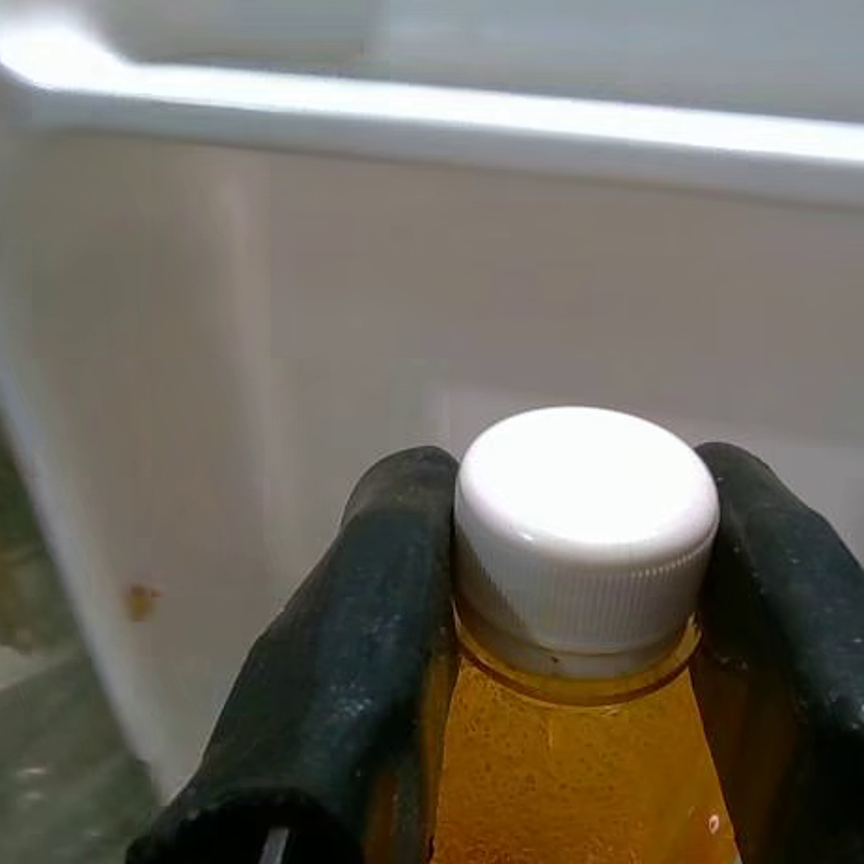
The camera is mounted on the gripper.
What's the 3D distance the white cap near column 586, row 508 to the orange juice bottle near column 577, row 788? About 35 mm
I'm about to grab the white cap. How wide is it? About 25 mm
